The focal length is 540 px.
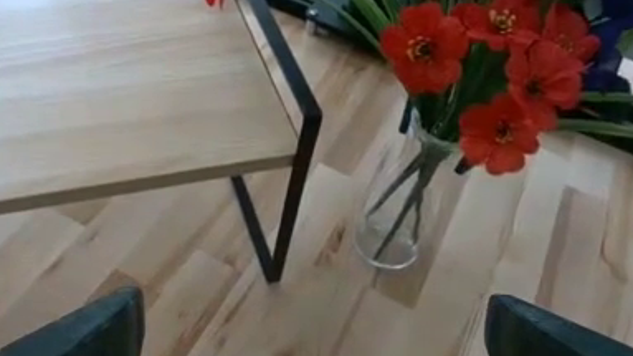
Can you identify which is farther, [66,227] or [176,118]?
[66,227]

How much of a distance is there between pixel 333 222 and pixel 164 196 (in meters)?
0.15

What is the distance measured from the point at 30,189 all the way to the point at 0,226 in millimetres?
186

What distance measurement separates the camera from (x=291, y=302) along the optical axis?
414 mm

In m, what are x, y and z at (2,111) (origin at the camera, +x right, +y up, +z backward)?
(-0.179, 0.038, -0.294)

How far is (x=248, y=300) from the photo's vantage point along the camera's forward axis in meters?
0.41

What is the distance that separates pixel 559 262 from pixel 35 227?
45.2cm

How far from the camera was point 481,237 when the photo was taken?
19.38 inches

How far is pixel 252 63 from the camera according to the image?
0.36 m

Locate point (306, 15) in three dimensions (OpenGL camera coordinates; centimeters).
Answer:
(-1.4, 19.1, -65.4)

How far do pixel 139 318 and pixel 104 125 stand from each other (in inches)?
8.93

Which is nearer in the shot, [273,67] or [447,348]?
[273,67]

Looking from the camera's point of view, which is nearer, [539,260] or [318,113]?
[318,113]

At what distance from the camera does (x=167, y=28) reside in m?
0.37

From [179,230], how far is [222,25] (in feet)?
0.55

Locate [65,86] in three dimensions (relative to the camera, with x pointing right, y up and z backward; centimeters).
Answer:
(-15.1, 5.5, -31.6)

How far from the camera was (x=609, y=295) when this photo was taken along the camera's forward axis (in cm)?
47.5

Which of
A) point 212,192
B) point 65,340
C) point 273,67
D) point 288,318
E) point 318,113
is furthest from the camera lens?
point 212,192

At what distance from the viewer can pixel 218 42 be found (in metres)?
0.37

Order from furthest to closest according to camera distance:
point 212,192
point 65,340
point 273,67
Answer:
point 212,192 > point 273,67 > point 65,340

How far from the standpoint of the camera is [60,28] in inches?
13.74

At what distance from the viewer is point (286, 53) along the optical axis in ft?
1.05

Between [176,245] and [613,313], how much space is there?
1.223 feet
